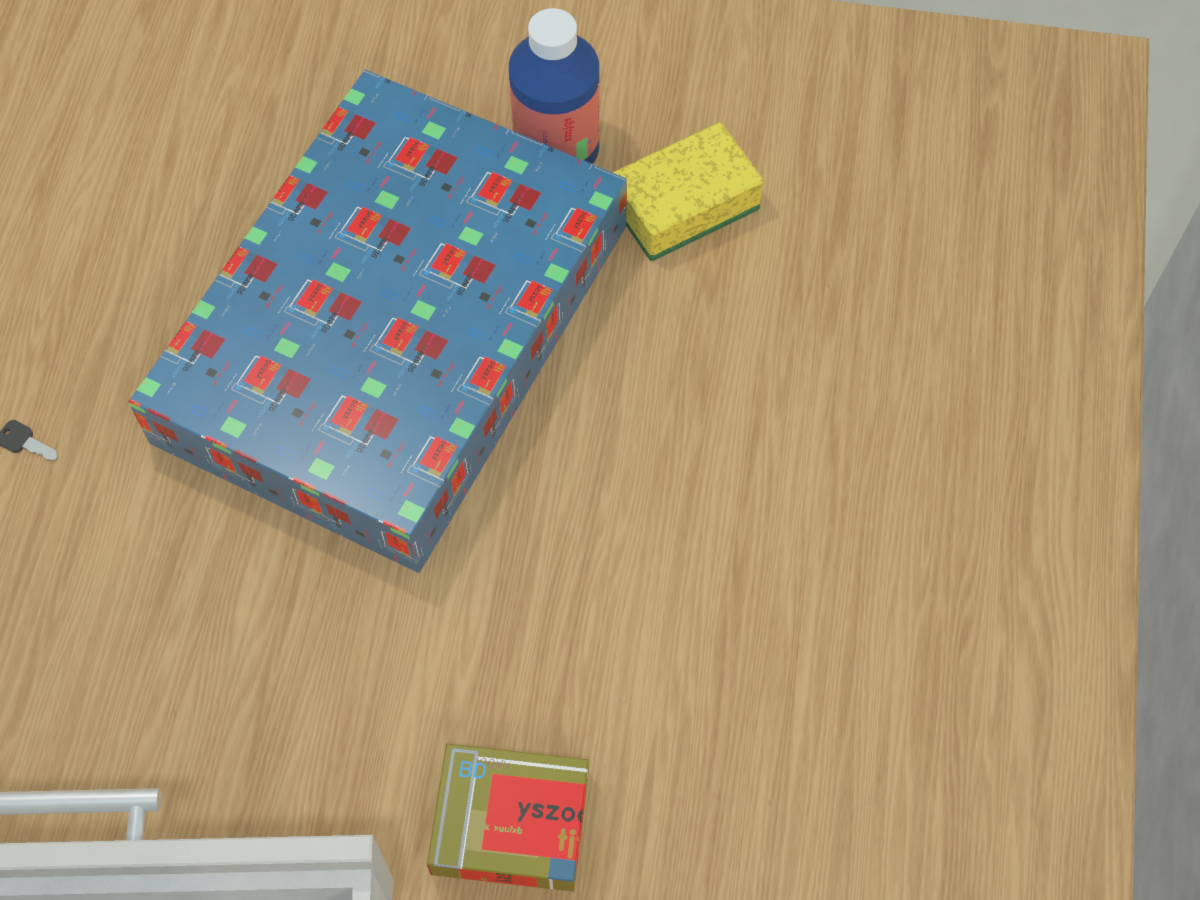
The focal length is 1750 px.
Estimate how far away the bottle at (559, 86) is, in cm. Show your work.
Physical size ~ 5.7 cm
Edges: (510, 86), (599, 86)
Size in the image = 599 - 510 = 89 px
Distance from the camera = focal length * physical size / size in the image = 1750 * 5.7 / 89 = 112.1 cm
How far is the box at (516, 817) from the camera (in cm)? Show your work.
Physical size ~ 8.0 cm
Edges: (436, 808), (581, 825)
Size in the image = sqrt((581 - 436)**2 + (825 - 808)**2) = 146 px
Distance from the camera = focal length * physical size / size in the image = 1750 * 8.0 / 146 = 95.9 cm
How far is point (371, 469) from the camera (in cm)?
102.0
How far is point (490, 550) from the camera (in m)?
1.06
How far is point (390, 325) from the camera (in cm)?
106.3
